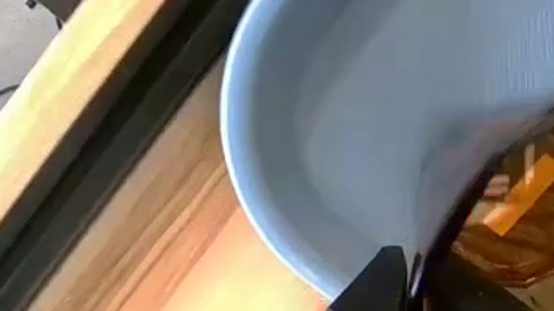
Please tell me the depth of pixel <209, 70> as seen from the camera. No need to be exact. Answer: 0.18 m.
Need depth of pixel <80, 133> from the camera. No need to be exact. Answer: 0.18 m.
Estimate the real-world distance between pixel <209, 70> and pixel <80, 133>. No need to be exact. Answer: 0.05 m.
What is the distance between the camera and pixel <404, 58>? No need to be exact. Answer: 0.18 m.
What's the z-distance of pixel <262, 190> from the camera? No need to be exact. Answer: 0.17 m.
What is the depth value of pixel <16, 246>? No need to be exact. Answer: 0.19 m.
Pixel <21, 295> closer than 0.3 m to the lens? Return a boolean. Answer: True
